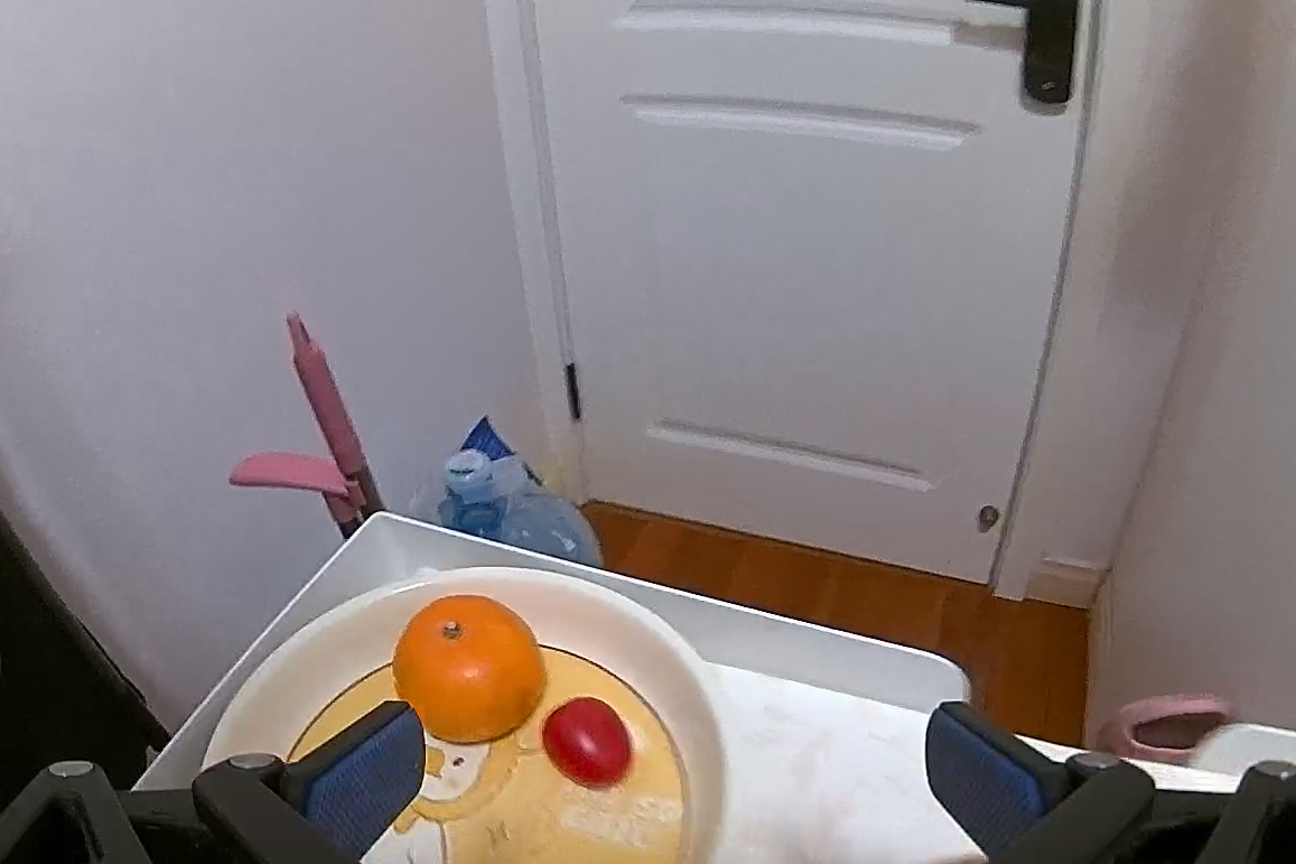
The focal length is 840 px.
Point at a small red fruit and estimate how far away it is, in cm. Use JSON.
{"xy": [588, 742], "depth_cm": 29.5}
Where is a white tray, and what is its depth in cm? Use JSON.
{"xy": [300, 600], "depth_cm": 33.9}
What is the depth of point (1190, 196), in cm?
85.4
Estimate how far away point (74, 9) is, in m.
0.484
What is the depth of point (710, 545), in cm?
153.5
